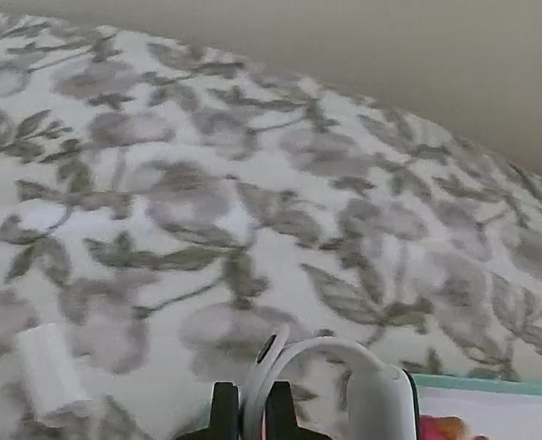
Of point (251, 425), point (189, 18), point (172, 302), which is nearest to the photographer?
point (251, 425)

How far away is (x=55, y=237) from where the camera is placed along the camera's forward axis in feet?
0.891

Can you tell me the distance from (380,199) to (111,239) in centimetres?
20.8

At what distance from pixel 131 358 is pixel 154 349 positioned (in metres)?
0.014

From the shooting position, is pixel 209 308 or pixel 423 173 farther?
pixel 423 173

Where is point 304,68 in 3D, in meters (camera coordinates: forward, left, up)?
(0.468, -0.036, 0.161)

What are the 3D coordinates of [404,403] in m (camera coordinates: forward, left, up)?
(0.110, -0.036, -0.047)

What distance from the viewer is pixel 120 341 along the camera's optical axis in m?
0.243

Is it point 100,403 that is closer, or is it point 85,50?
point 100,403

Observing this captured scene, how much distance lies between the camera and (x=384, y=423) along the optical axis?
0.108 meters

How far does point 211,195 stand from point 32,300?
5.31 inches

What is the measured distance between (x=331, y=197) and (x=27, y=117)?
0.252 metres

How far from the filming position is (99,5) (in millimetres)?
435

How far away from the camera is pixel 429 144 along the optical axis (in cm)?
42.8

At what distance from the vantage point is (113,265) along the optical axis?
0.887 feet

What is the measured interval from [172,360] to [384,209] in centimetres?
20.3

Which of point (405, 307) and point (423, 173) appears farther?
point (423, 173)

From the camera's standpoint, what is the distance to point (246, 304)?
277 mm

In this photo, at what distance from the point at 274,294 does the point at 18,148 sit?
22.1 centimetres

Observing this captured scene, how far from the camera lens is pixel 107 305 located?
0.831 ft

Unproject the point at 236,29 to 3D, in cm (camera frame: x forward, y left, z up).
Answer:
(44.6, 3.3, 19.9)

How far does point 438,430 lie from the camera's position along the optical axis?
0.214 metres

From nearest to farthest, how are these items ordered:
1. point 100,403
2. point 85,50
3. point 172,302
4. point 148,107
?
point 100,403 < point 172,302 < point 148,107 < point 85,50
